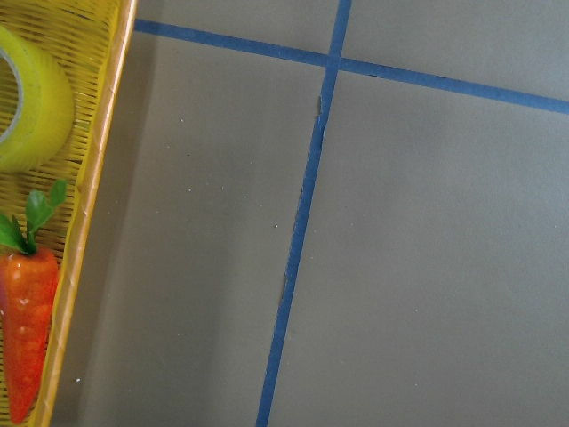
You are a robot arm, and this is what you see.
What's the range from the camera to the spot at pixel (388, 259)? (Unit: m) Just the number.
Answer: 0.341
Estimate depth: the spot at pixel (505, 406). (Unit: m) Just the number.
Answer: 0.346
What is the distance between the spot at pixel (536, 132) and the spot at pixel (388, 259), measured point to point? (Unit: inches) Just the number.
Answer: 6.3
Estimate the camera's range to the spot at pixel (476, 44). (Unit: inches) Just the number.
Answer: 13.1
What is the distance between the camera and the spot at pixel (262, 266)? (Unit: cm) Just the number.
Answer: 34.0
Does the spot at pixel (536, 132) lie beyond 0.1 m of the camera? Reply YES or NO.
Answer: YES
